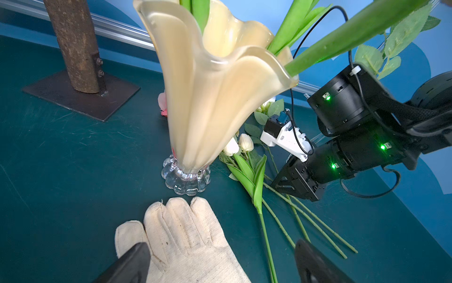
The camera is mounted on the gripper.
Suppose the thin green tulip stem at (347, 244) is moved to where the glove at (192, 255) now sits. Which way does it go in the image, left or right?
left

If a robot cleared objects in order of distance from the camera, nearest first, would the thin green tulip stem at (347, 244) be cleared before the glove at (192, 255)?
no

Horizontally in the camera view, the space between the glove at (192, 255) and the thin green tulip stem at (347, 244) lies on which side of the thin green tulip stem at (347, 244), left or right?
left

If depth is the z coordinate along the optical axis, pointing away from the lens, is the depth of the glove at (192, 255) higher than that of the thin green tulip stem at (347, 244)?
no

